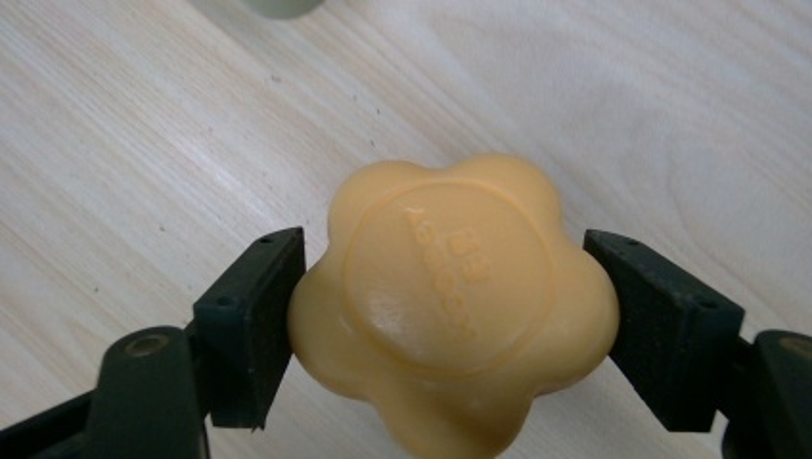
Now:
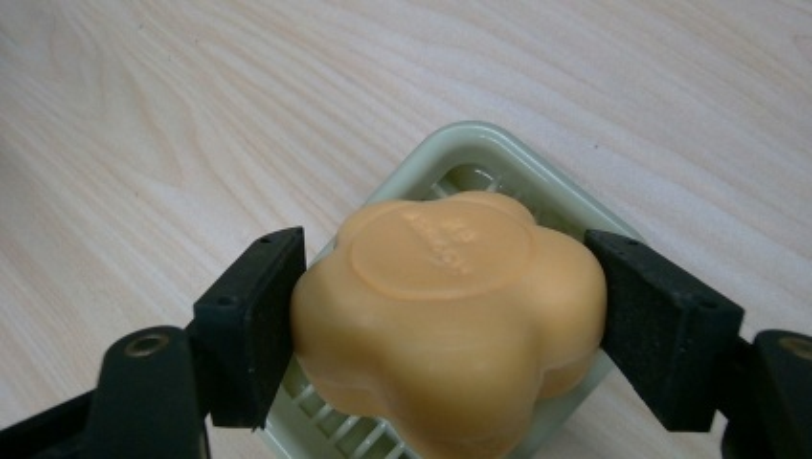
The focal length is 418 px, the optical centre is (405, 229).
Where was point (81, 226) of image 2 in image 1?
out of view
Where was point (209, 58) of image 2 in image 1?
out of view
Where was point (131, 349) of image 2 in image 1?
on the gripper
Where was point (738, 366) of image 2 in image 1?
on the gripper
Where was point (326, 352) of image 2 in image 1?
moved
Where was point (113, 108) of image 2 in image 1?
out of view
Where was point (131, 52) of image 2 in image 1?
out of view
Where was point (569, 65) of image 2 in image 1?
out of view
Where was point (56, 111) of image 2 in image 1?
out of view
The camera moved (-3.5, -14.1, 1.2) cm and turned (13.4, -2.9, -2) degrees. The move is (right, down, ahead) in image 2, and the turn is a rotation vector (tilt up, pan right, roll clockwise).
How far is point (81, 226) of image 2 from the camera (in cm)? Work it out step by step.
Match in image 1: out of view, so can't triangulate
Depth ≈ 19.2 cm
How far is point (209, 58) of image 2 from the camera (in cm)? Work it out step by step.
Match in image 1: out of view, so can't triangulate
Depth ≈ 19.3 cm
